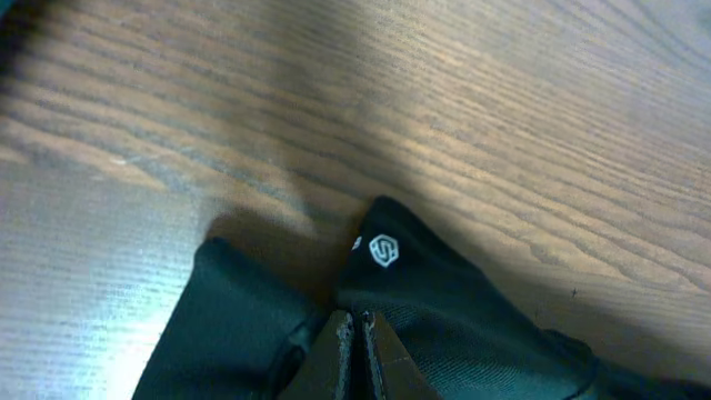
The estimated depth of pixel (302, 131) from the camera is 20.9 cm.
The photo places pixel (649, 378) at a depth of 29.4 cm.
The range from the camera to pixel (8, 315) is 16.5 cm.
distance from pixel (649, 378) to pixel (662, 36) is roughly 29.0 cm
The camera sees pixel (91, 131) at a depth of 17.6 cm.
